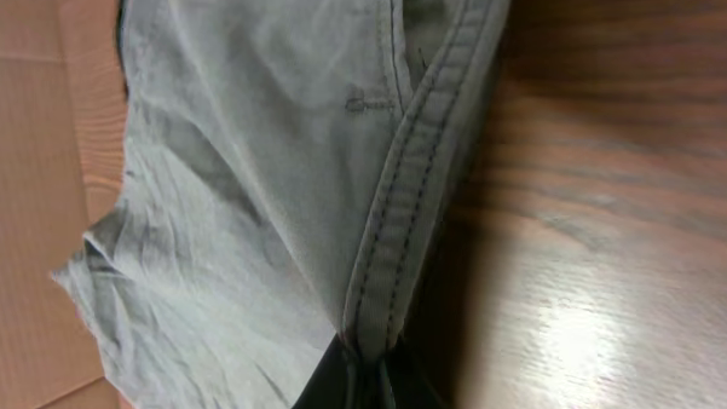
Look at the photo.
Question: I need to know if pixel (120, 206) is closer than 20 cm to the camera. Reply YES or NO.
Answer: NO

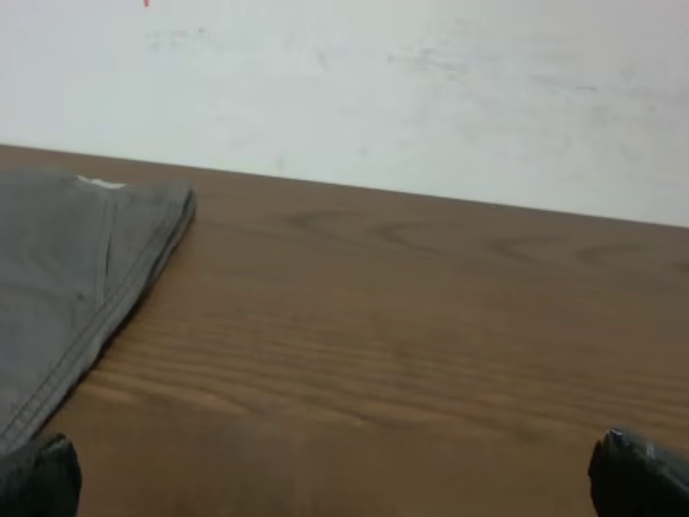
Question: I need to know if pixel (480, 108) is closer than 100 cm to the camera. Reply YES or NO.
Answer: YES

